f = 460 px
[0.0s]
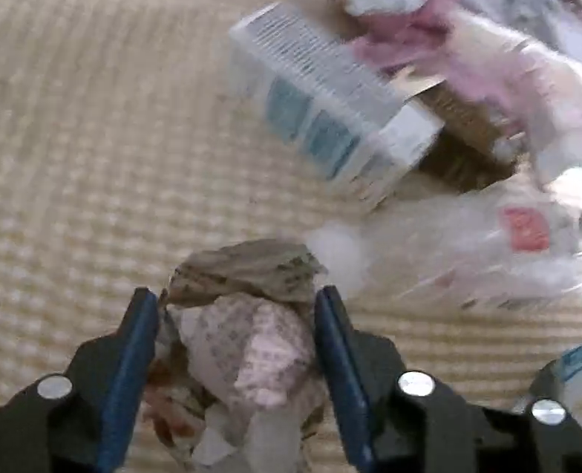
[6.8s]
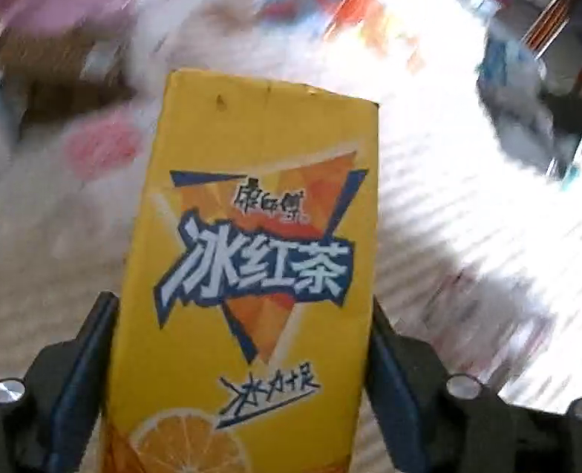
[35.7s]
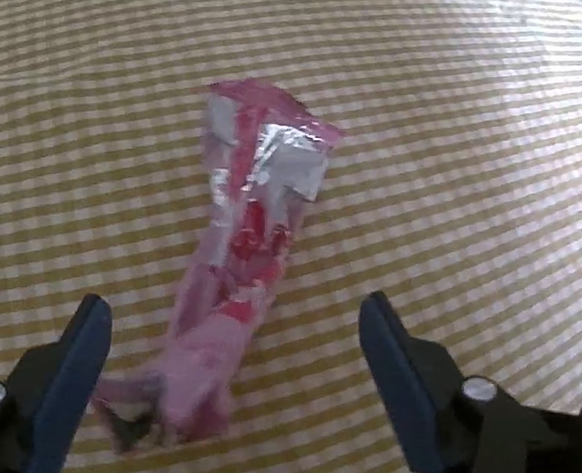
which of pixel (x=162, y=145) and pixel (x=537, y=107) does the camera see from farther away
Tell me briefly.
The farther one is pixel (x=537, y=107).

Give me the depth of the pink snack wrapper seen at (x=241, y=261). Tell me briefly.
About 5.5 inches from the camera.

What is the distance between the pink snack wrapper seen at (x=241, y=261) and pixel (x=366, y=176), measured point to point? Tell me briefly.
About 3.9 inches.

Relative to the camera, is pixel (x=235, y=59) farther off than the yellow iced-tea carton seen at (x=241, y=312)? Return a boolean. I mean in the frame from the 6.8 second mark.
True

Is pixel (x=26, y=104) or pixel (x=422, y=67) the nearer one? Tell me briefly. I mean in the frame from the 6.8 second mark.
Should be pixel (x=26, y=104).

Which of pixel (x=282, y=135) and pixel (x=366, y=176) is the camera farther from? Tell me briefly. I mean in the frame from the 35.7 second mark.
I think pixel (x=366, y=176).

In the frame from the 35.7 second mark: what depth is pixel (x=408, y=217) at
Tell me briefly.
Approximately 8.3 inches.

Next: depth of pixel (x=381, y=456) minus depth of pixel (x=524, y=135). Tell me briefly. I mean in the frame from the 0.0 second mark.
I'd say -6.6 inches.

